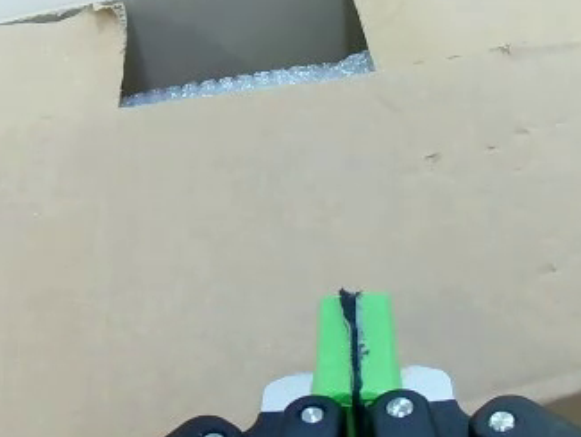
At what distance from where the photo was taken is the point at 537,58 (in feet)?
0.726

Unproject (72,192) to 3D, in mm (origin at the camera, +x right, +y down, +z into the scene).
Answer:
(-72, -8, 204)

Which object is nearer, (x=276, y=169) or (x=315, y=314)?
(x=315, y=314)

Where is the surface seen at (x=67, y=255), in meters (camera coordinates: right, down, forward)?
(-0.069, 0.012, 0.192)

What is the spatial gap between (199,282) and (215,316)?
0.47 inches

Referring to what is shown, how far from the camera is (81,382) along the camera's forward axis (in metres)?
0.168

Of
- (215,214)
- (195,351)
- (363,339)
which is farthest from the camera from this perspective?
(215,214)

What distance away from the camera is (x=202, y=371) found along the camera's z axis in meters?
0.168

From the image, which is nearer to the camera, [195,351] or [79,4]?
[195,351]

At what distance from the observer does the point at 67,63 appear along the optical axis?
29.3cm

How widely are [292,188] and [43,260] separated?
0.264 ft

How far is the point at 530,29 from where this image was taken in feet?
0.872

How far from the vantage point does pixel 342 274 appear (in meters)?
0.182

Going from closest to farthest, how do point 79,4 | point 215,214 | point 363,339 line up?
point 363,339 < point 215,214 < point 79,4

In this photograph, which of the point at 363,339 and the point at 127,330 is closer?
the point at 363,339

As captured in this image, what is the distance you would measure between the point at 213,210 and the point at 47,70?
5.86 inches

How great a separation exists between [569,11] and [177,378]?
0.234 m

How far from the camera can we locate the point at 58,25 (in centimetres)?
31.7

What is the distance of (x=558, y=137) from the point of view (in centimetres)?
20.1

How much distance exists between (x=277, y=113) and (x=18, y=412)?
12.5 cm

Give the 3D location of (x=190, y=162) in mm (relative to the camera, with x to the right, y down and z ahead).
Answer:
(-32, -18, 207)

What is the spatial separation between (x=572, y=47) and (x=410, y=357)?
13.9cm

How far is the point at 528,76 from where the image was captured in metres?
0.217
